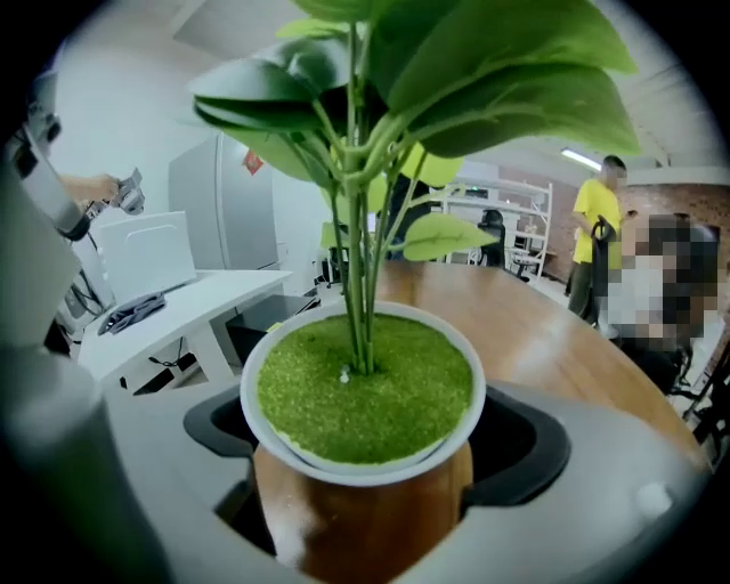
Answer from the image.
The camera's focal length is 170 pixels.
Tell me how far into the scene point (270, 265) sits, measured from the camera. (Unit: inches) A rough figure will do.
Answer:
45 in
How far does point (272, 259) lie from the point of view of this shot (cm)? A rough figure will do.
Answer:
116 cm
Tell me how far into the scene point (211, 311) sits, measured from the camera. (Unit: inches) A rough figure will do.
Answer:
11 in
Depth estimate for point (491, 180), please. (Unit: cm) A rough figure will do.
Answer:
235 cm
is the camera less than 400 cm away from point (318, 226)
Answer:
Yes
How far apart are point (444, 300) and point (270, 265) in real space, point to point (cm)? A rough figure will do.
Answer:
118 cm
